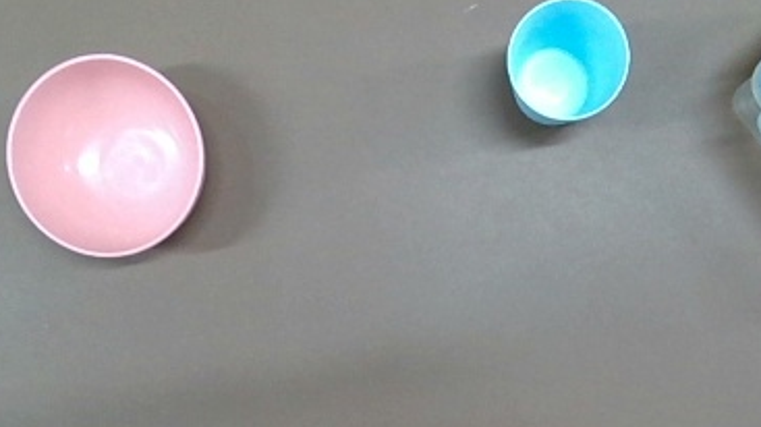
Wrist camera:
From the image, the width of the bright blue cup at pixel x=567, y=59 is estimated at 81 millimetres.
